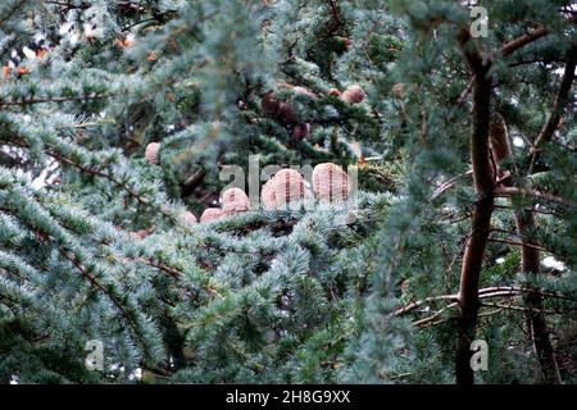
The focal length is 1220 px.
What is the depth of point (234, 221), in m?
2.151
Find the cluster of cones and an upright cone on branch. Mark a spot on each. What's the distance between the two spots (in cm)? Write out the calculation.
Cluster of cones: at (281, 192), depth ≈ 219.8 cm
Upright cone on branch: at (330, 183), depth ≈ 220.1 cm
Gap in the image plane ≈ 8.9 cm
Depth gap = 220.1 - 219.8 = 0.3 cm
Straight-line distance = √(gap in the image plane² + depth gap²) = √(8.9² + 0.3²) = 8.9 cm
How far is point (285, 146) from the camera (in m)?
2.886
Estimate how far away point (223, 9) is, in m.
1.428
